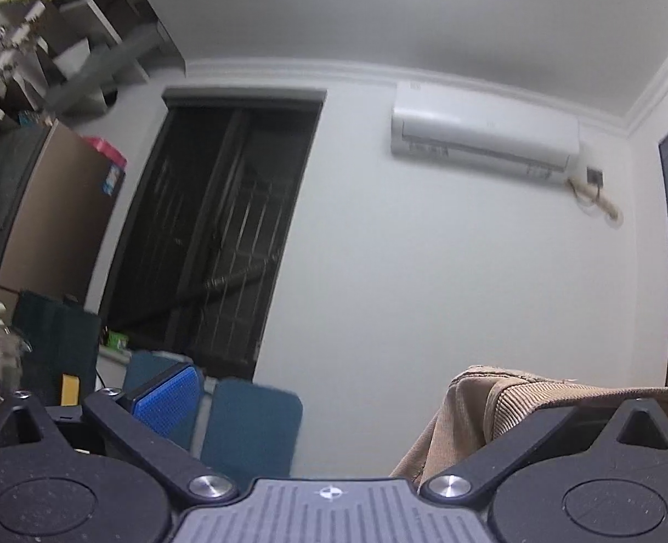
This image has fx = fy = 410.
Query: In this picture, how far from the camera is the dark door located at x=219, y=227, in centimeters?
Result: I'd estimate 192.2cm.
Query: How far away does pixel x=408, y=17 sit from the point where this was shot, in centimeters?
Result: It's roughly 146.4cm from the lens.
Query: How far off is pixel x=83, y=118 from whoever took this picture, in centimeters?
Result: Its depth is about 208.1cm.
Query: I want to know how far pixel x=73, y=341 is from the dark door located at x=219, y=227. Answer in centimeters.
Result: ~121.9cm
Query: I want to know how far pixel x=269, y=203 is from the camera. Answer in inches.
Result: 74.7in.
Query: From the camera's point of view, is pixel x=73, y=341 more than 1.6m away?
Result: No
